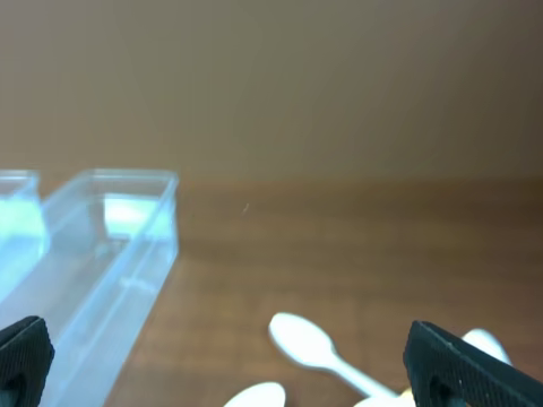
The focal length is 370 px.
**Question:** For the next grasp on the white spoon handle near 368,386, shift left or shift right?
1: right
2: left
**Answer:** 1: right

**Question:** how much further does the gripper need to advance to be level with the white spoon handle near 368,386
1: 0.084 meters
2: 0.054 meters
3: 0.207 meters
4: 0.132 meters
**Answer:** 4: 0.132 meters

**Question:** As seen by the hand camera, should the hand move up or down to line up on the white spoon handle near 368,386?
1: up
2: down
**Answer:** 2: down

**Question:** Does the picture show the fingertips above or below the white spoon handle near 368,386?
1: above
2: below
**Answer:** 1: above

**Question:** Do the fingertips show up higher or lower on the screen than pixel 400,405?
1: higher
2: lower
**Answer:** 1: higher

